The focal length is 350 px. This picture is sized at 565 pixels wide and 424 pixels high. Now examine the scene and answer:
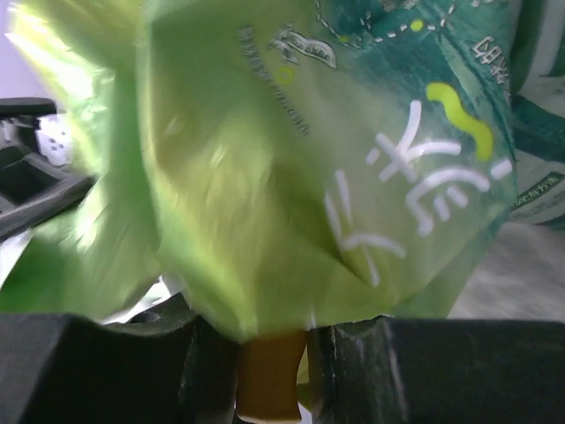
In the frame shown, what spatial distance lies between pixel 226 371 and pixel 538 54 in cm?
18.4

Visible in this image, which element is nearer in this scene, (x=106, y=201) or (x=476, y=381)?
(x=476, y=381)

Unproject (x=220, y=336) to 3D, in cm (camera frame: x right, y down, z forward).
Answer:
(-1.6, 3.0, 8.2)

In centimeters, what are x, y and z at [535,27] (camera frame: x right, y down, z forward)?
(10.9, -8.0, 15.1)

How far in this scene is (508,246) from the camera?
197 mm

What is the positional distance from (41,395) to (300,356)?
0.273 feet

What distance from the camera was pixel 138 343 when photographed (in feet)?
0.144

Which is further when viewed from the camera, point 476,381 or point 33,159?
point 33,159

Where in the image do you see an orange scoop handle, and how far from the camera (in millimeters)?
(269,382), 99 millimeters

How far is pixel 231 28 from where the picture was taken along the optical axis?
0.302 feet

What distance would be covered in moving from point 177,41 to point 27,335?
0.078 m

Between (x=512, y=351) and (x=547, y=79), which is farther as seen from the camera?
(x=547, y=79)

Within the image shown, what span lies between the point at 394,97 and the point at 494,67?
0.114ft

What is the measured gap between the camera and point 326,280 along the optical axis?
82mm

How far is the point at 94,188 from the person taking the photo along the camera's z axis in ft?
0.384

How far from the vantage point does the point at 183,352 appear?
0.056 meters

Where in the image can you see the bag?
(291, 159)

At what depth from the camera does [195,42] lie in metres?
0.090

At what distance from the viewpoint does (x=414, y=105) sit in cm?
9.9
